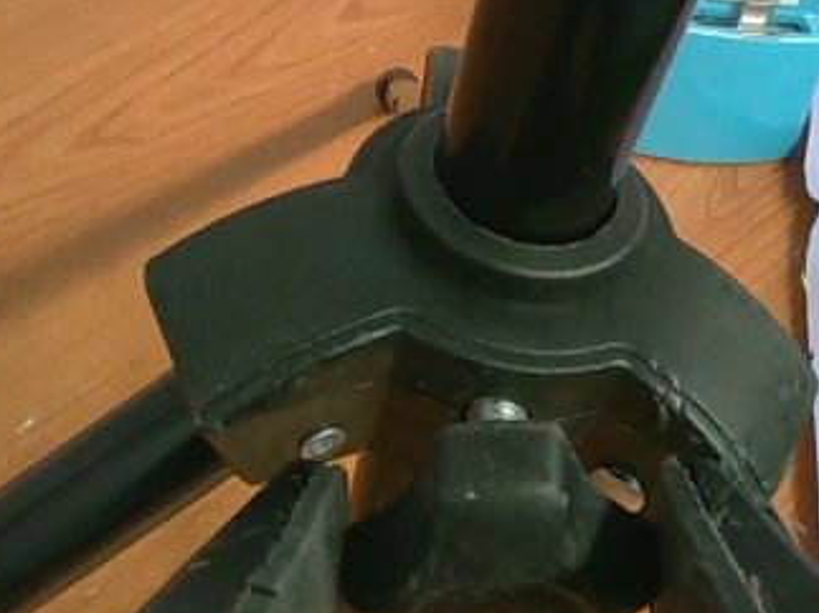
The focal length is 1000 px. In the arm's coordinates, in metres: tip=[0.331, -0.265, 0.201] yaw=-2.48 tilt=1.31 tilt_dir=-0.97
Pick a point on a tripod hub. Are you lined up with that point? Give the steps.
Tripod hub: pixel (470, 310)
Where the gripper would land if it went straight down: (500, 522)
Error right in the picture ≈ -0.007 m
Error up in the picture ≈ 0.009 m
Picture right, in the arm's axes = (cos(yaw), sin(yaw)) = (cos(-2.48), sin(-2.48)) = (-0.789, -0.614)
Picture up, in the arm's axes = (-sin(yaw), cos(yaw)) = (0.614, -0.789)
Move = error right * picture right + error up * picture up = -0.007 * (-0.789, -0.614) + 0.009 * (0.614, -0.789) = (0.011, -0.003) m
Target = tip + move = (0.331, -0.265) + (0.011, -0.003) = (0.342, -0.268) m
Distance to move = sqrt(0.011^2 + (-0.003)^2) = 0.011 m
Lined up (within 0.02 m)? 0.011 < 0.02, so yes
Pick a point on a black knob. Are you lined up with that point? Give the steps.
Black knob: pixel (495, 550)
Where the gripper would land if it went straight down: (500, 522)
Error right in the picture ≈ -0.003 m
Error up in the picture ≈ -0.010 m
Picture right, in the arm's axes = (cos(yaw), sin(yaw)) = (cos(-2.48), sin(-2.48)) = (-0.789, -0.614)
Picture up, in the arm's axes = (-sin(yaw), cos(yaw)) = (0.614, -0.789)
Move = error right * picture right + error up * picture up = -0.003 * (-0.789, -0.614) + (-0.010) * (0.614, -0.789) = (-0.004, 0.010) m
Target = tip + move = (0.331, -0.265) + (-0.004, 0.010) = (0.327, -0.255) m
Distance to move = sqrt((-0.004)^2 + 0.010^2) = 0.011 m
Lined up (within 0.02 m)? 0.011 < 0.02, so yes
